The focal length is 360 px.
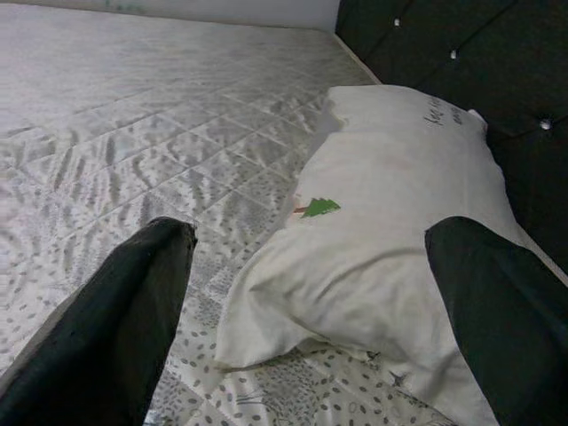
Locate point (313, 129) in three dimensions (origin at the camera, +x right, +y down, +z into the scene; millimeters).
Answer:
(65, -180, 793)

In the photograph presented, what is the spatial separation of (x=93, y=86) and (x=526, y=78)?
85.2 cm

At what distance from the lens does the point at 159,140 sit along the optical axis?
2.229 ft

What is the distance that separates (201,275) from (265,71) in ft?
2.239

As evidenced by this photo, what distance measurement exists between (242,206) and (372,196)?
0.768 feet

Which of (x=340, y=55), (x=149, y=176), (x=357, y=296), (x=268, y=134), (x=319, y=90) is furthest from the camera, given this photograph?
(x=340, y=55)

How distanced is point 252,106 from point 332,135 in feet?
1.127

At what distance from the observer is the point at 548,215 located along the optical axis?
0.596 m

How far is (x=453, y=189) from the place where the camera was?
1.440 feet

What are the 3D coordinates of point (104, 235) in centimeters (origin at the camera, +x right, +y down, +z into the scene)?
(-25.0, 3.4, 49.9)

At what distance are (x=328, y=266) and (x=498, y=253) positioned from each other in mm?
303

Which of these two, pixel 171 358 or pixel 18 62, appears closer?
pixel 171 358

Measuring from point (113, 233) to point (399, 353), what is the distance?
39.8cm

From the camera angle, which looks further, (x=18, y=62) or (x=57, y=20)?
(x=57, y=20)

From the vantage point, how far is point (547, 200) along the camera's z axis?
596 millimetres

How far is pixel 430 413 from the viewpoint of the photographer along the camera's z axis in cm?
38.8

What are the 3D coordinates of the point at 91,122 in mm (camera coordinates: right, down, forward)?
(-369, -169, 689)

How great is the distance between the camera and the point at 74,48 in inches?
35.76

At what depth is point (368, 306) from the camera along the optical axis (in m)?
0.363

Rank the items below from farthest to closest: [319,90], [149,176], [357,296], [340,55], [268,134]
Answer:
1. [340,55]
2. [319,90]
3. [268,134]
4. [149,176]
5. [357,296]

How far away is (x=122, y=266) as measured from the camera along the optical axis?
0.222ft

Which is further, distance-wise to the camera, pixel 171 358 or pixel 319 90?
pixel 319 90

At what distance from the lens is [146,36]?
3.363ft
